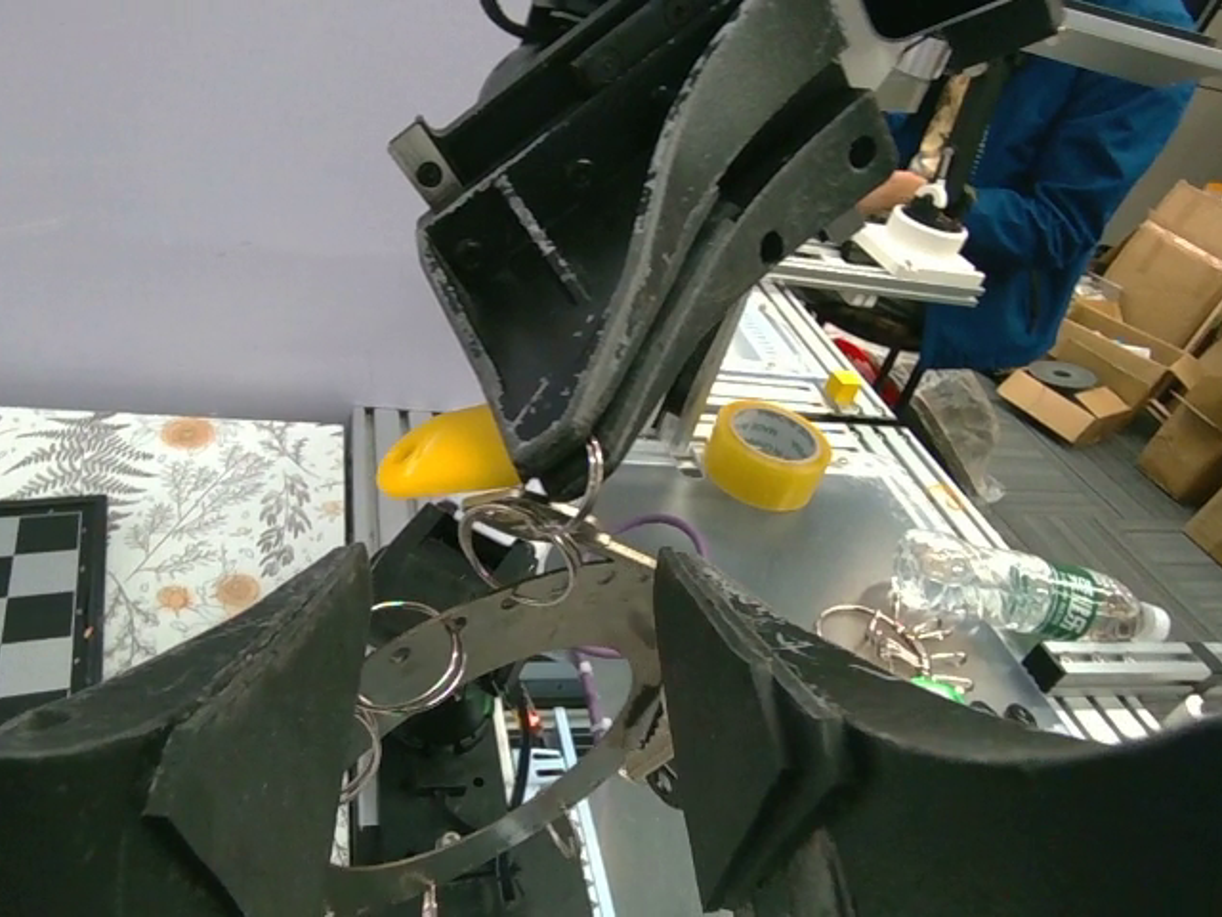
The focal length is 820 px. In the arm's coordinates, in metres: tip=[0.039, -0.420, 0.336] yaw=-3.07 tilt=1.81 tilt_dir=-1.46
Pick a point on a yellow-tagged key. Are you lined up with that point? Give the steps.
Yellow-tagged key: at (445, 455)
Going straight down, the gripper lands at: (513, 570)
Gap right in the image ≈ -0.015 m
Gap up in the image ≈ 0.019 m
Image right, in the arm's axes = (cos(yaw), sin(yaw)) = (cos(-3.07), sin(-3.07)) = (-0.997, -0.072)
Image up, in the arm's axes = (-sin(yaw), cos(yaw)) = (0.072, -0.997)
Move = gap right × image right + gap up × image up = -0.015 × (-0.997, -0.072) + 0.019 × (0.072, -0.997) = (0.016, -0.018) m
Target = tip + move = (0.039, -0.420) + (0.016, -0.018) = (0.055, -0.438) m
Distance to move = √(0.016² + (-0.018)²) = 0.024 m
Lined up (within 0.02 m)? 0.024 ≥ 0.02, so no
